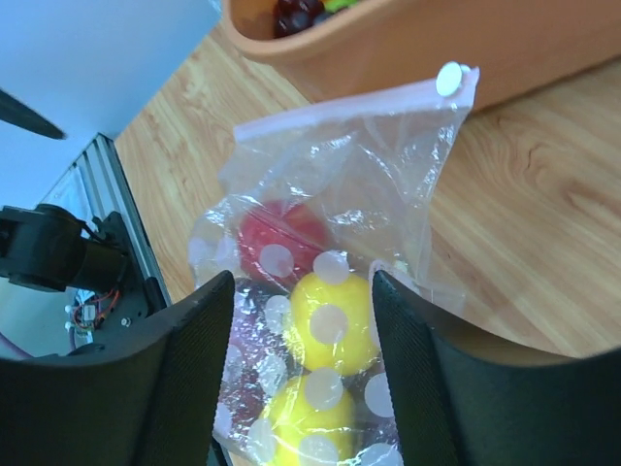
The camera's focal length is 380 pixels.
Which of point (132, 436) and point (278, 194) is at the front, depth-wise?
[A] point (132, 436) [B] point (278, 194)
A
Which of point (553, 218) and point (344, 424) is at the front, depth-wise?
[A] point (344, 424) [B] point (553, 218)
A
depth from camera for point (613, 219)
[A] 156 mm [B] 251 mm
B
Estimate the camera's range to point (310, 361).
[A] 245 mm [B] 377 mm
A
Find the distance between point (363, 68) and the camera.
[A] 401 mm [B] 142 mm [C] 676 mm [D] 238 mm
D
